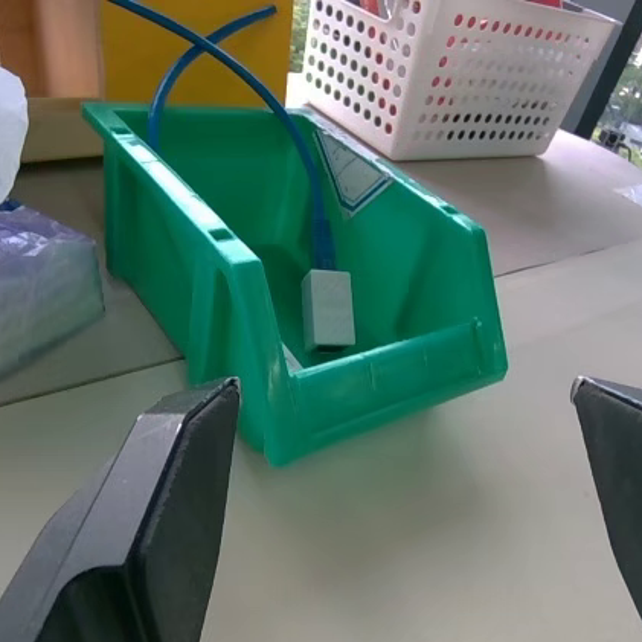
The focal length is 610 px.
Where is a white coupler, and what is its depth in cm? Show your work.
Position in the image: (327, 310)
Endpoints: (326, 269), (329, 347)
Span in the image = √((329 - 326)² + (347 - 269)²) = 78 px
Physical span ≈ 3.7 cm
Depth = focal length × physical span / span in the image = 610 × 3.7 / 78 = 28.9 cm
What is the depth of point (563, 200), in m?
0.545
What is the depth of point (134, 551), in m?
0.061
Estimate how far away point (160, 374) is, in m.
0.259
